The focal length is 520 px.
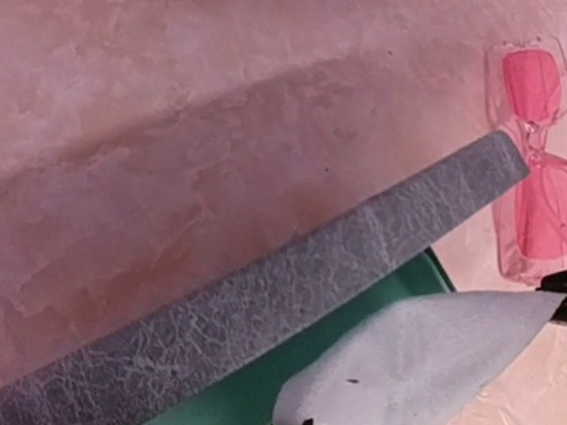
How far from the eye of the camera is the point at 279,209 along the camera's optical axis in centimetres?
20.1

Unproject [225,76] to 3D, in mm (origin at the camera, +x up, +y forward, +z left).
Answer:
(56, 208, 24)

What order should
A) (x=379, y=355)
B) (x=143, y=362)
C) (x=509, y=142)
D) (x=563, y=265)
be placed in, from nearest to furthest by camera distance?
(x=143, y=362) < (x=379, y=355) < (x=509, y=142) < (x=563, y=265)

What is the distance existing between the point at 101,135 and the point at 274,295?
0.372 ft

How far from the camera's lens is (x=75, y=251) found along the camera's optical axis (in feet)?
0.548

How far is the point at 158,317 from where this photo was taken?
0.091m

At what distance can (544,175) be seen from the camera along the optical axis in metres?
0.238

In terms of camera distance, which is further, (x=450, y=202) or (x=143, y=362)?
(x=450, y=202)

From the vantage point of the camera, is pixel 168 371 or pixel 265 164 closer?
pixel 168 371

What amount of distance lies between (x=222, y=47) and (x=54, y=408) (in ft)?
0.556

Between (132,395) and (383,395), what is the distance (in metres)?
0.063

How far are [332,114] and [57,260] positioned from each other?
0.129 m

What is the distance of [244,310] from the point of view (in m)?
0.097

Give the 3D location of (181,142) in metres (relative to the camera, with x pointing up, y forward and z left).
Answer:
(0.027, 0.193, 0.039)

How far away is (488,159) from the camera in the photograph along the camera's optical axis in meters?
0.138

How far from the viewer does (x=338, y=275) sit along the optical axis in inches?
4.24

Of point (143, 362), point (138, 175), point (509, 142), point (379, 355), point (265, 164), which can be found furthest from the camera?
point (265, 164)

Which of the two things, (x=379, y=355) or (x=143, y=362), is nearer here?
(x=143, y=362)

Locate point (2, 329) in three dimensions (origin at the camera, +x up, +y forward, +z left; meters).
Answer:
(-0.039, 0.150, 0.092)

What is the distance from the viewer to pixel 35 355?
152 millimetres

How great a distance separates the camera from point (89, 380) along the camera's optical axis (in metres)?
0.082

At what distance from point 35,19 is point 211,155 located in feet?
0.303

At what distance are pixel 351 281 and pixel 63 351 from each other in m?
0.104
